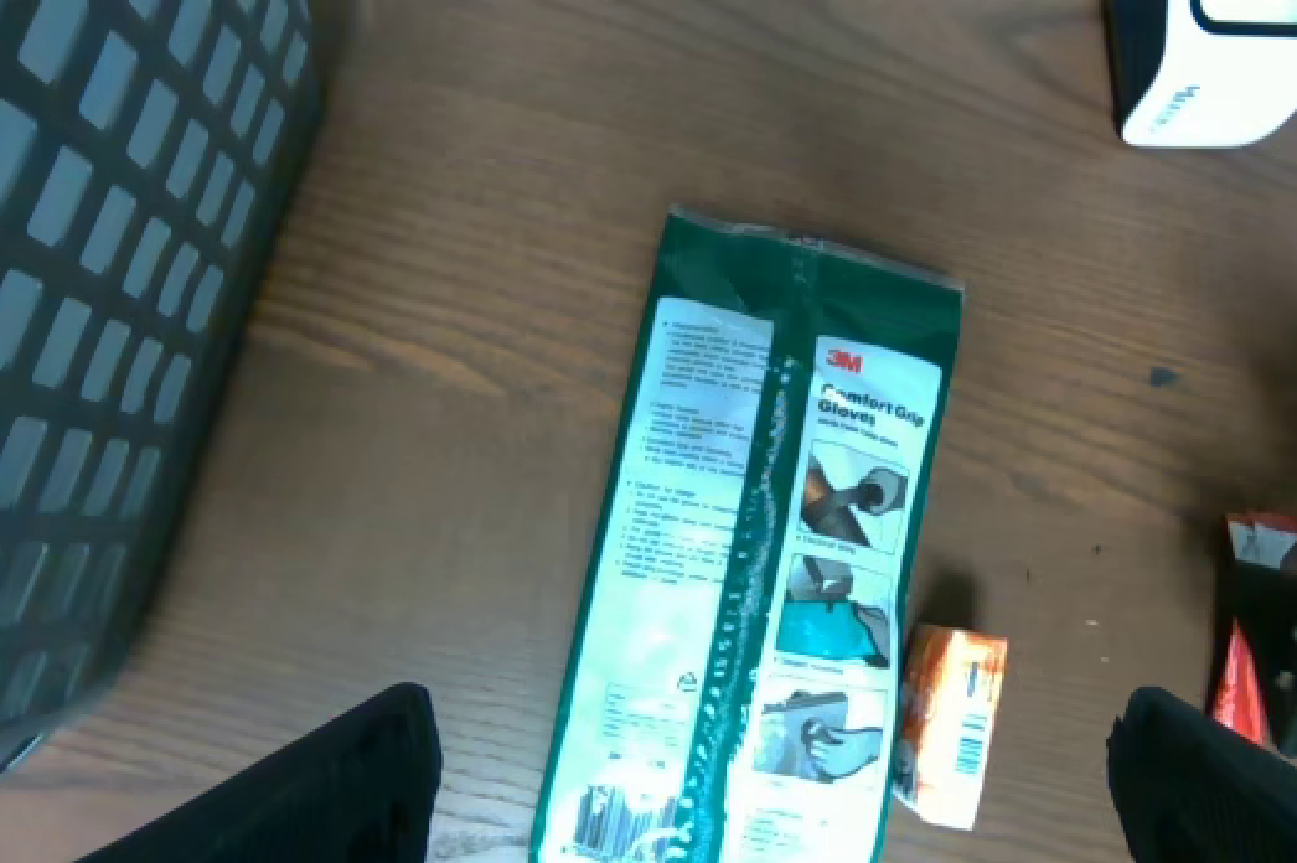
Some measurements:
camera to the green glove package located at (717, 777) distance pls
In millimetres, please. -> 311 mm
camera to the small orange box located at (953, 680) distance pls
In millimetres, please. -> 321 mm
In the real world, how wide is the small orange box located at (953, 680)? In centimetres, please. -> 3.5 cm
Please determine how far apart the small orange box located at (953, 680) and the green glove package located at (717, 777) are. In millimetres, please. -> 100 mm
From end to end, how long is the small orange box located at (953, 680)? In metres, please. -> 0.075 m
